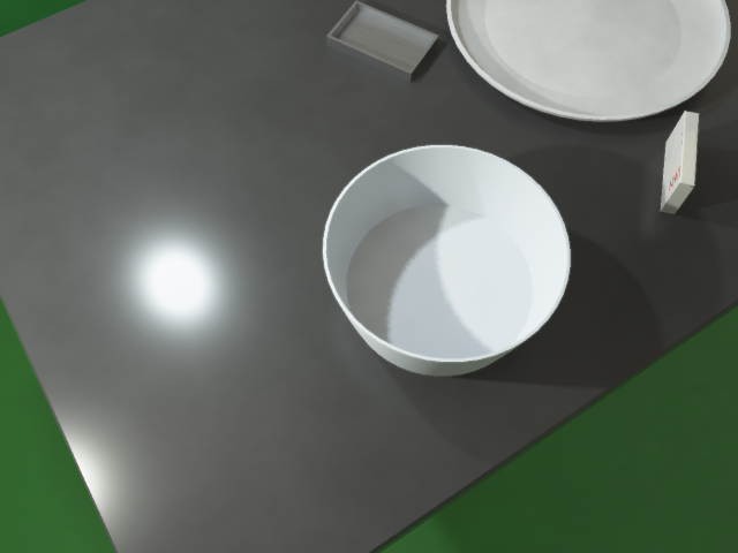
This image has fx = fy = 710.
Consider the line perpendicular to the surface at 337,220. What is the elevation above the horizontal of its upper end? ~11 deg
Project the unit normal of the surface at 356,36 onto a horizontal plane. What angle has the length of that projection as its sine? ~0 deg
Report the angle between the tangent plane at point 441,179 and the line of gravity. ~11 deg
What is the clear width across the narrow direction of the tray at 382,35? ~4.4 cm
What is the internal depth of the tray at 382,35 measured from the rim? ~0.8 cm
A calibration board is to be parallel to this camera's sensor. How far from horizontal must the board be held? ~26 deg
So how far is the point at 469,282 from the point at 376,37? ~24.8 cm
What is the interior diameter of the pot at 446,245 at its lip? ~15.4 cm
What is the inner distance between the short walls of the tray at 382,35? ~7.8 cm
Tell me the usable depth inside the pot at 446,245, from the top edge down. ~5.7 cm
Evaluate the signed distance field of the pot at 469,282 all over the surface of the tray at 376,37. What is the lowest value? ~12.0 cm
